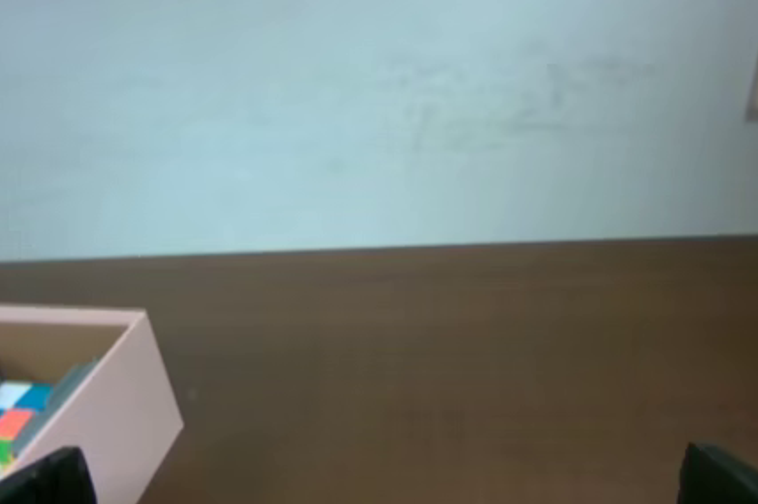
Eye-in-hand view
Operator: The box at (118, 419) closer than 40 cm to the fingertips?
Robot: yep
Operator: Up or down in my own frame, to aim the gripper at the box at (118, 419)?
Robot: down
